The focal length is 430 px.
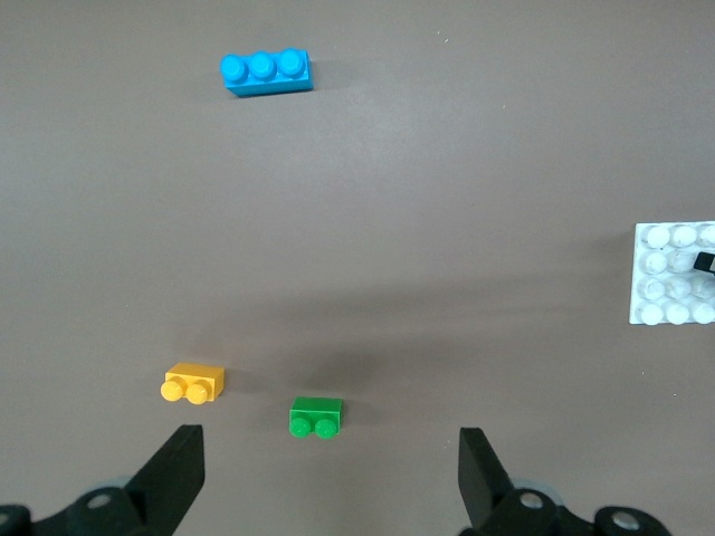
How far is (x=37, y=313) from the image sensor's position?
56.6 centimetres

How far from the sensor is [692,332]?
0.552 meters

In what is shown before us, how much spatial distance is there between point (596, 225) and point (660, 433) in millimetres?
300

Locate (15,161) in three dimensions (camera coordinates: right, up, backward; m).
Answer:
(-0.430, 0.139, -0.534)

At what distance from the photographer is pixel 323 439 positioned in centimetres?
58.7

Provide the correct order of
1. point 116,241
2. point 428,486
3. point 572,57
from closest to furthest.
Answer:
point 572,57
point 116,241
point 428,486

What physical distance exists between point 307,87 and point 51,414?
0.556m

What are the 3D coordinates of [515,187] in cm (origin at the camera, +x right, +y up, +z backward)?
(18.8, 10.4, -52.5)

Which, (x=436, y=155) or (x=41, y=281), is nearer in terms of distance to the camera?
(x=436, y=155)

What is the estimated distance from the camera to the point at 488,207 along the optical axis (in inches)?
20.87

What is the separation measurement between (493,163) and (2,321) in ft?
2.183

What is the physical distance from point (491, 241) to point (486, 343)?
0.132m

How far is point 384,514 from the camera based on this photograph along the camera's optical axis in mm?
607

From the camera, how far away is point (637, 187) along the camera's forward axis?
1.716 ft

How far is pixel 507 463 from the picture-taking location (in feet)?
1.930

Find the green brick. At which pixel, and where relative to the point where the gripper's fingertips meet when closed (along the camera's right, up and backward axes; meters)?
(318,419), offset (-0.042, -0.120, -0.373)

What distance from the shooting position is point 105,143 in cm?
52.8

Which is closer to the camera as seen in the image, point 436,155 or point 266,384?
point 436,155
